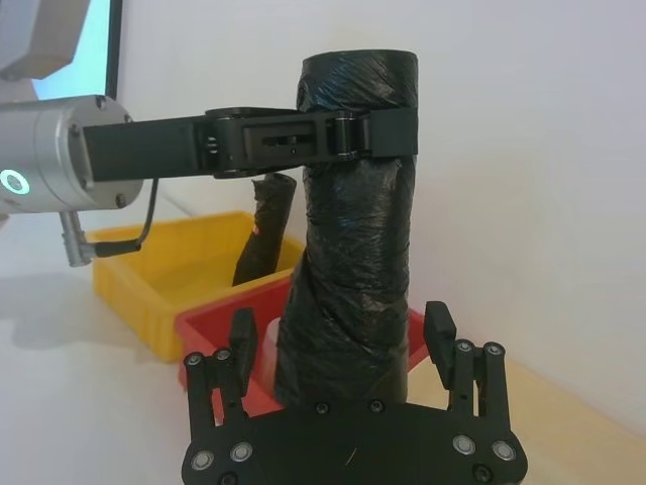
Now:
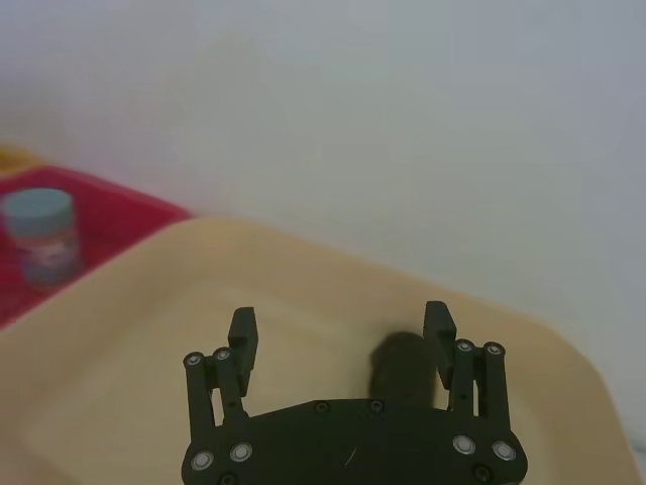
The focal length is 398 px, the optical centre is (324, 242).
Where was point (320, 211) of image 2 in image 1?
[575, 366]
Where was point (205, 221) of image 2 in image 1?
hidden
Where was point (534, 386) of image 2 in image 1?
out of view
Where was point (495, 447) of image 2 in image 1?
on the gripper
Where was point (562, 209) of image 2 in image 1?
out of view
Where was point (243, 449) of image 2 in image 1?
on the gripper
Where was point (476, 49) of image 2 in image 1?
out of view
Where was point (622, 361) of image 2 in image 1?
out of view
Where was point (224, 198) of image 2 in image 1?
[478, 329]
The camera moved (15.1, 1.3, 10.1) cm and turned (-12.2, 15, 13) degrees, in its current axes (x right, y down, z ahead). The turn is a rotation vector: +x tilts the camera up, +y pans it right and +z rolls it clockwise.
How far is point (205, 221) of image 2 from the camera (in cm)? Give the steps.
Match in image 1: hidden, so can't triangulate
Estimated depth: about 35.5 cm
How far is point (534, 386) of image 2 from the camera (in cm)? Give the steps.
Match in image 1: out of view, so can't triangulate
Estimated depth: about 31.5 cm
